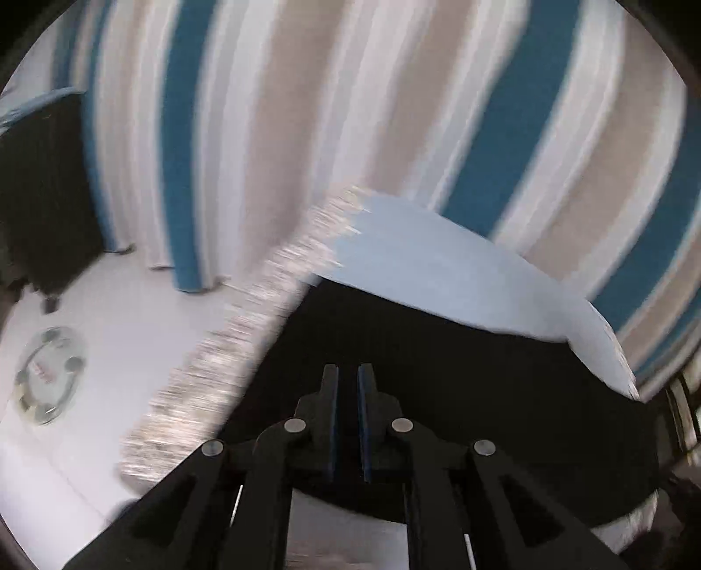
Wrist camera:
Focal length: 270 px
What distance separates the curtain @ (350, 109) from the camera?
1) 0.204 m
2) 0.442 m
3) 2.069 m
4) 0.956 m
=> 2) 0.442 m
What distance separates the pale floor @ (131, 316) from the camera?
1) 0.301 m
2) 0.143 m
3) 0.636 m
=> 3) 0.636 m
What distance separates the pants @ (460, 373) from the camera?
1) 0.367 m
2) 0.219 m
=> 2) 0.219 m
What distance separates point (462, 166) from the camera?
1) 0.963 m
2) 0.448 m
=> 2) 0.448 m
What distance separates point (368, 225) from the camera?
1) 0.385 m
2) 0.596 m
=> 1) 0.385 m
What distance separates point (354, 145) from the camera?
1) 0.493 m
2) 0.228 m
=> 1) 0.493 m
